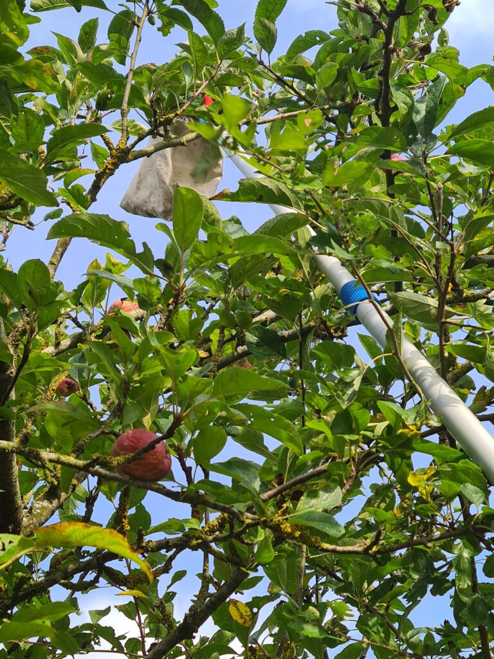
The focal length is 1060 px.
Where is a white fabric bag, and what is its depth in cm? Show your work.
Position in the image: (170, 175)
Opposite edges: (124, 210), (210, 143)
Size in pixels = sqrt((210 - 124)^2 + (210 - 143)^2) = 109 px
Real size: about 16.1 cm
Distance from the camera = focal length * real size / size in pixels = 1060 * 16.1 / 109 = 156.6 cm
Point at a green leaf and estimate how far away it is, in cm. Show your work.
Position in the image: (88, 540)
Opposite edges: (35, 528), (150, 567)
Size in pixels = sqrt((150 - 35)^2 + (567 - 528)^2) = 121 px
Real size: about 8.7 cm
Distance from the camera = focal length * real size / size in pixels = 1060 * 8.7 / 121 = 76.2 cm
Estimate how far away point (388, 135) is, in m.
1.049
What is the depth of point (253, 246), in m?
1.003
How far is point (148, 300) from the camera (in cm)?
110.4
